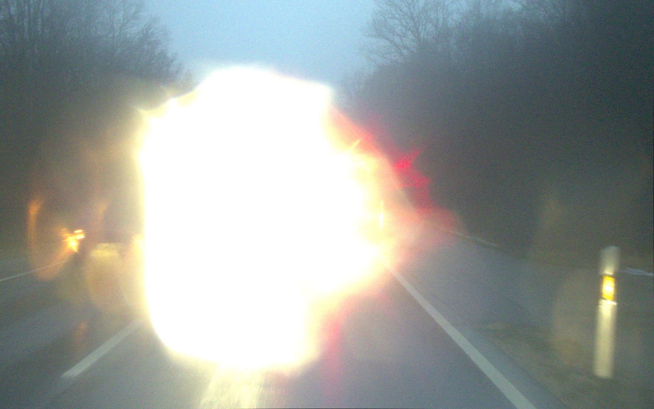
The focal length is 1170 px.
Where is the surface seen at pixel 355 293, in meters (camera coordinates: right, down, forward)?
(0.63, 1.93, 24.39)

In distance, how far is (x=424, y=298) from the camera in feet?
53.2

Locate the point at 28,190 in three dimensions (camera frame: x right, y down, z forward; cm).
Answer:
(-1080, -36, 4257)

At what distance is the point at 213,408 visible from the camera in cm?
813

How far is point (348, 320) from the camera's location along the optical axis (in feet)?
80.0

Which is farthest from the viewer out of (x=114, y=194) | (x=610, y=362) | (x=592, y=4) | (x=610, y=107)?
(x=610, y=107)

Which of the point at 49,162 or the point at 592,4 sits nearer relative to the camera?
the point at 592,4

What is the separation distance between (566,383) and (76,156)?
43446 millimetres

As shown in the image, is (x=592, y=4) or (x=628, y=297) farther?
(x=592, y=4)

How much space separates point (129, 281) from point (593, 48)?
17566 mm

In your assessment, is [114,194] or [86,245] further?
[114,194]

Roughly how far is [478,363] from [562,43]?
1214 inches

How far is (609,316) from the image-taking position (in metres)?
9.39

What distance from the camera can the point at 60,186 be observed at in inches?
1837

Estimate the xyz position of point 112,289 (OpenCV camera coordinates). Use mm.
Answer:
(-4004, 1665, 21992)

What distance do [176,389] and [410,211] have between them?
30.1 m

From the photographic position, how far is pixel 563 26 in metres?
34.4

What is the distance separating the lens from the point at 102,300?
22.0m

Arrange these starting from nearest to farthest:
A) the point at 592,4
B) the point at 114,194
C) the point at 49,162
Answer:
the point at 114,194 → the point at 592,4 → the point at 49,162

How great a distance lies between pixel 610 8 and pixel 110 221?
15.5 m

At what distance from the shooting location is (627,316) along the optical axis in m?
9.39

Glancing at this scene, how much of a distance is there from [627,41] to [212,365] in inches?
1111

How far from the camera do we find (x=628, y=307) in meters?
9.37
